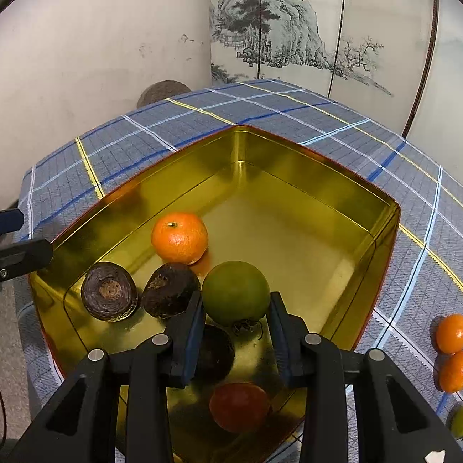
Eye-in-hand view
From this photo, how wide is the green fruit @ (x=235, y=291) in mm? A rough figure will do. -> 33 millimeters
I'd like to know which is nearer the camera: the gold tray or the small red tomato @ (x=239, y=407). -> the small red tomato
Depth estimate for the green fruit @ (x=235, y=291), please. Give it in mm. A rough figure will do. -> 98 millimeters
